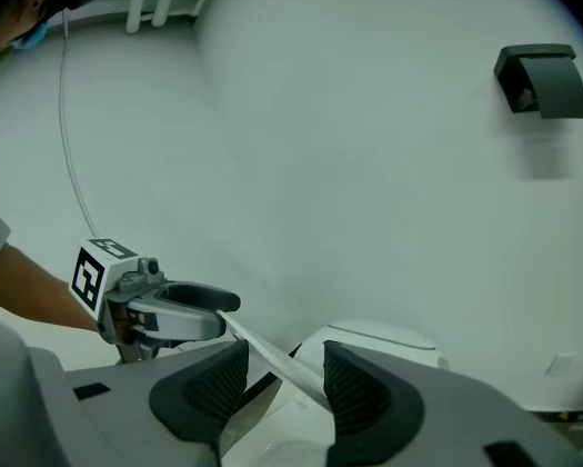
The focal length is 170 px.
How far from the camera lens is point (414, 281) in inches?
16.84

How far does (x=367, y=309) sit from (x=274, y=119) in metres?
0.82

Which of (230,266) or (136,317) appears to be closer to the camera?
(136,317)

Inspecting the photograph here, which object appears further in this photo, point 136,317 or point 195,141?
point 195,141

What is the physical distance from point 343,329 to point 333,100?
624 mm

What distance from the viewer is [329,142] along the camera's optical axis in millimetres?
495

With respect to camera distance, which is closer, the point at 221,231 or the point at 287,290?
the point at 221,231

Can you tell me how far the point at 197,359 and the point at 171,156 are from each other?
915 millimetres

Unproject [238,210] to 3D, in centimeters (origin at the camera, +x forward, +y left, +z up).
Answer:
(86.5, 28.2, 12.4)

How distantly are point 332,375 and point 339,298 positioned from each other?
641 millimetres

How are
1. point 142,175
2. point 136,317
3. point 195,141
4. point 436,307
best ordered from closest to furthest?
point 136,317 < point 436,307 < point 142,175 < point 195,141

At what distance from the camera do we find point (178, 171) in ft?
2.25

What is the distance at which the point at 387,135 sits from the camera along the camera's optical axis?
37.5cm

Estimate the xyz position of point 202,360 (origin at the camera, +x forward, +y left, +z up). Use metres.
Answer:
(0.064, 0.045, -0.063)

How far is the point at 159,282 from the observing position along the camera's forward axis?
0.17 metres

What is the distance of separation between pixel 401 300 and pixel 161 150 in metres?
1.17

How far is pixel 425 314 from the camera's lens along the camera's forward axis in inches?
16.32

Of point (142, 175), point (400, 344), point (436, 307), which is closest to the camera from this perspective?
point (400, 344)

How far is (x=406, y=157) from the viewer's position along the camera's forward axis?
361 mm

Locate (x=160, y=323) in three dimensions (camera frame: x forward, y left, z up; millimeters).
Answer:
(110, 115, -76)

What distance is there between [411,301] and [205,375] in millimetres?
598

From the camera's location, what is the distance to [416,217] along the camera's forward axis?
38.7 centimetres

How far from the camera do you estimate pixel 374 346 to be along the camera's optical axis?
26.2 centimetres
